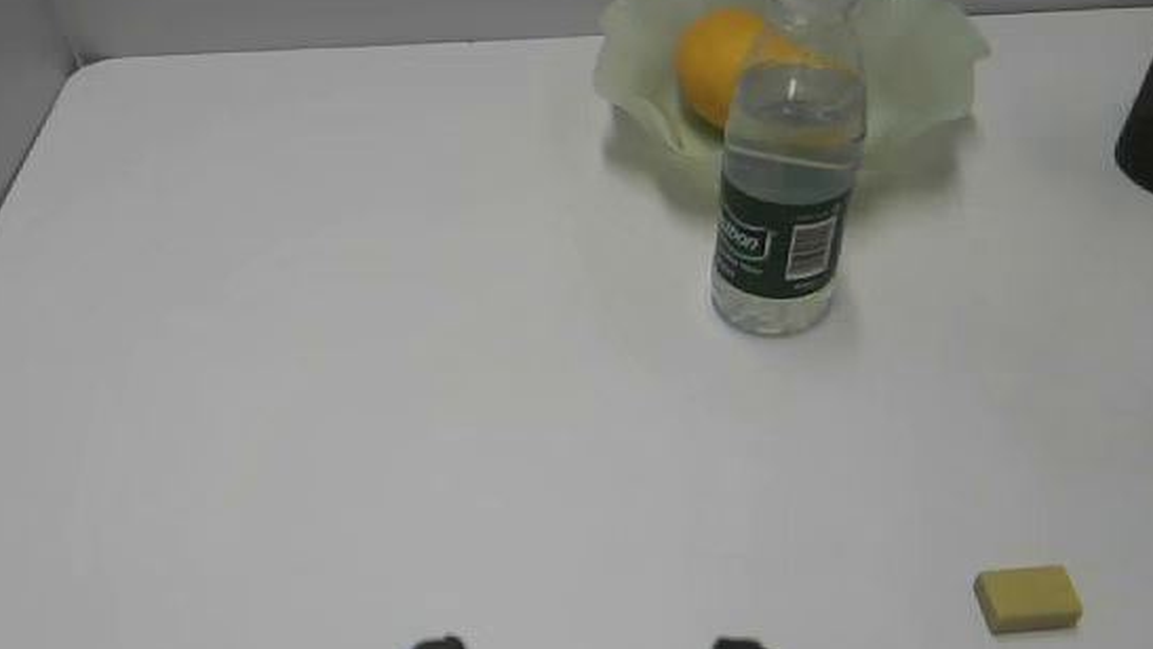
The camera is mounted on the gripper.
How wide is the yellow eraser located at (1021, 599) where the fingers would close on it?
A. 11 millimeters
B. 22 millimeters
B
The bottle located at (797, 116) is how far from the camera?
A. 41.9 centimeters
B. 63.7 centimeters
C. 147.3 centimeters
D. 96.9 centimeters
A
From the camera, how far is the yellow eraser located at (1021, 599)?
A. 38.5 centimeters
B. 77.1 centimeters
A
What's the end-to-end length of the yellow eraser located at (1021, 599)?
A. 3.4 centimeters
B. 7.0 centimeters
A
